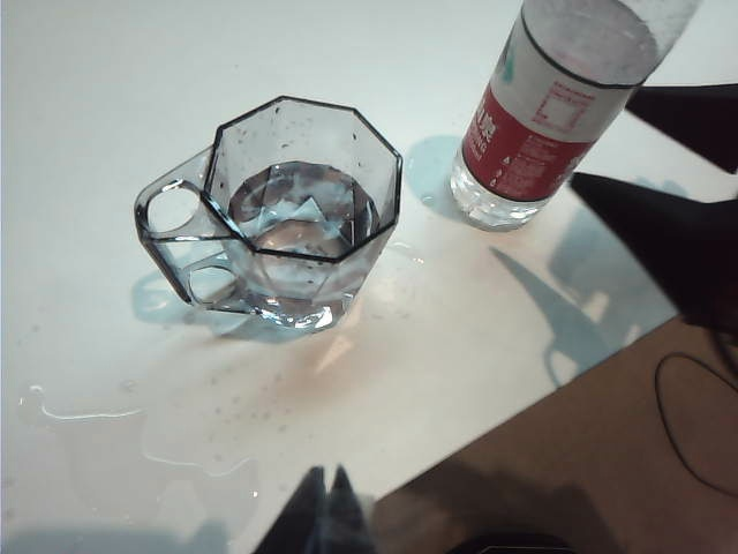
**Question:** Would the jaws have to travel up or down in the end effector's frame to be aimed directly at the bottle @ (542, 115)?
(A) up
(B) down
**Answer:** A

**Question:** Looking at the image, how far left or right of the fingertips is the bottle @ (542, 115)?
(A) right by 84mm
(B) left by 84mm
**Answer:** A

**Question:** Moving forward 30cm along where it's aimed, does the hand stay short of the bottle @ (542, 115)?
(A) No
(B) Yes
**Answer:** A

